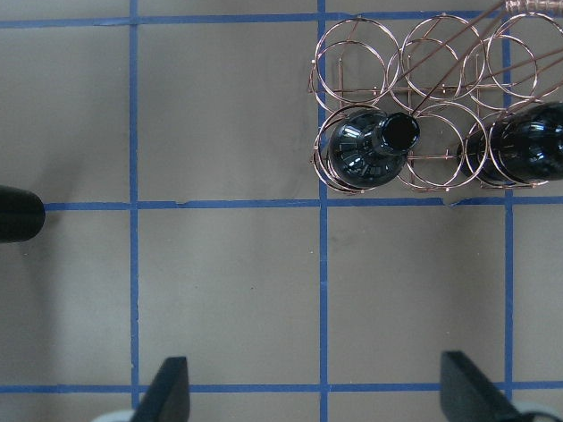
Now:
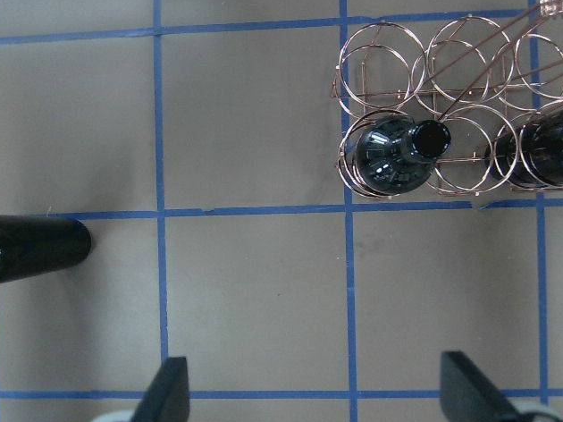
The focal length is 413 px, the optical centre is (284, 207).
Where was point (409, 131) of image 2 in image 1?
[379, 124]
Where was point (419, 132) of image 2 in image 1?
[389, 125]
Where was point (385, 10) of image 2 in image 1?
[362, 7]
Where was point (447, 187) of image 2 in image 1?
[419, 183]
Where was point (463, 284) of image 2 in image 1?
[433, 279]
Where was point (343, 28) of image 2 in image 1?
[321, 23]
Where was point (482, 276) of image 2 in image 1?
[451, 272]
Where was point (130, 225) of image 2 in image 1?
[102, 217]
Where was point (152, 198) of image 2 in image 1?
[125, 190]
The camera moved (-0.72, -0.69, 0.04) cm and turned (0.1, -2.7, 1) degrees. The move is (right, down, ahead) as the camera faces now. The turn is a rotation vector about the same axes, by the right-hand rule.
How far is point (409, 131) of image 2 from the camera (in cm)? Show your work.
In image 1: (379, 124)
Lens distortion: small
With the camera's turn undone = (379, 124) rotated by (-0.1, 2.7, -1) degrees = (398, 122)
Disparity in x = 398 - 409 = -11 px
Pixels from centre = 398 - 284 = 114 px
Depth = (focal length * move right - pixels from centre * move ahead) / disparity = (413 * (-0.72) - 114 * 0.04) / (-11) = (-297.36 - 4.56) / (-11) = -301.92 / (-11) = 27.4 cm
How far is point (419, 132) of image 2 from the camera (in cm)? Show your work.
In image 1: (389, 125)
Lens distortion: small
With the camera's turn undone = (389, 125) rotated by (-0.1, 2.7, -1) degrees = (408, 123)
Disparity in x = 408 - 419 = -11 px
Pixels from centre = 408 - 284 = 124 px
Depth = (focal length * move right - pixels from centre * move ahead) / disparity = (413 * (-0.72) - 124 * 0.04) / (-11) = (-297.36 - 4.96) / (-11) = -302.32 / (-11) = 27.5 cm
